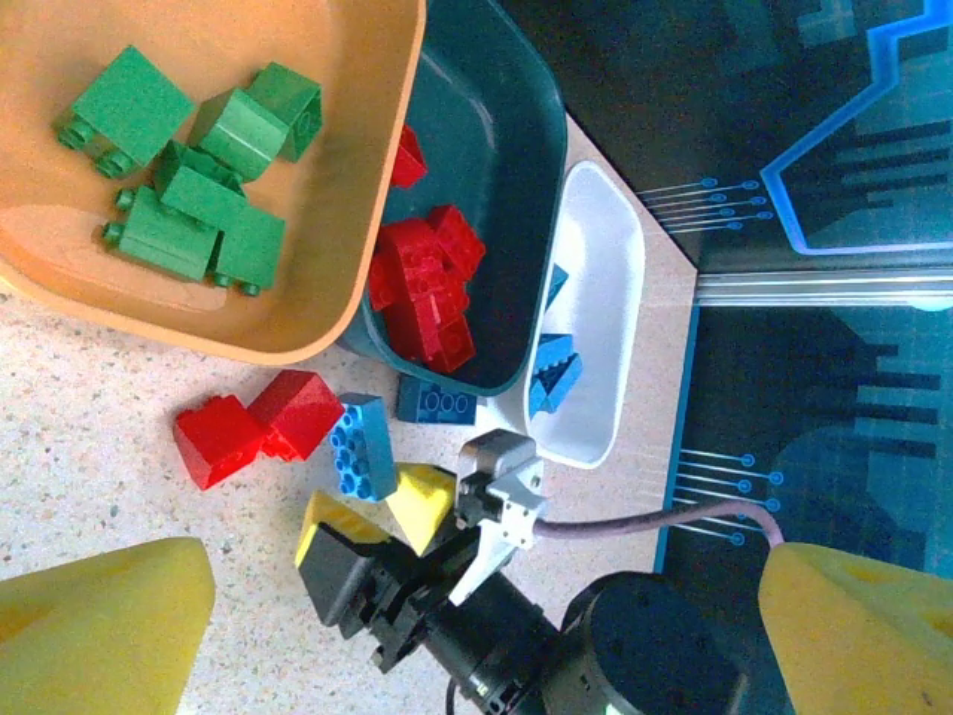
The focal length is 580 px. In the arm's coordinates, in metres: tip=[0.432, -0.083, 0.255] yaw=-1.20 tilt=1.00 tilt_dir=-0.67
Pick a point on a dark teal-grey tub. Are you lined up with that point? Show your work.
Dark teal-grey tub: pixel (499, 148)
Spot straight below the gripper: (24, 426)
Error right in the image ~ 0.309 m
Error up in the image ~ 0.188 m
Image right, in the arm's axes = (cos(yaw), sin(yaw)) = (cos(-1.20), sin(-1.20)) = (0.362, -0.932)
Image up, in the arm's axes = (-sin(yaw), cos(yaw)) = (0.932, 0.362)
Move = error right * image right + error up * image up = 0.309 * (0.362, -0.932) + 0.188 * (0.932, 0.362) = (0.287, -0.220) m
New position = tip + move = (0.432, -0.083) + (0.287, -0.220) = (0.719, -0.303) m
Length of the move = sqrt(0.287**2 + (-0.220)**2) = 0.362 m
Lined up (within 0.02 m)? 0.362 >= 0.02, so no
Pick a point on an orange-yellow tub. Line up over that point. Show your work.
Orange-yellow tub: pixel (358, 225)
Spot straight below the gripper: (24, 426)
Error right in the image ~ 0.125 m
Error up in the image ~ 0.093 m
Image right, in the arm's axes = (cos(yaw), sin(yaw)) = (cos(-1.20), sin(-1.20)) = (0.362, -0.932)
Image up, in the arm's axes = (-sin(yaw), cos(yaw)) = (0.932, 0.362)
Move = error right * image right + error up * image up = 0.125 * (0.362, -0.932) + 0.093 * (0.932, 0.362) = (0.132, -0.083) m
New position = tip + move = (0.432, -0.083) + (0.132, -0.083) = (0.564, -0.166) m
Length of the move = sqrt(0.132**2 + (-0.083)**2) = 0.156 m
Lined up before the move (within 0.02 m)? 0.156 >= 0.02, so no
